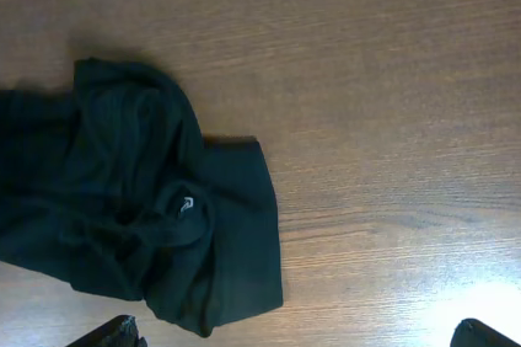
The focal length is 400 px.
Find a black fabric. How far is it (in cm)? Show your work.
Position in the image: (73, 182)
Edge pixels: (69, 282), (145, 65)
Apparent size = √((145 − 69)² + (282 − 65)²) = 230 px
True size ≈ 23.0 cm
Depth = focal length × true size ÷ apparent size = 400 × 23.0 ÷ 230 = 40.0 cm
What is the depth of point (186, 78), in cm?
38.9
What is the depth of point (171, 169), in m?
0.362
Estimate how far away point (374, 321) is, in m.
0.401
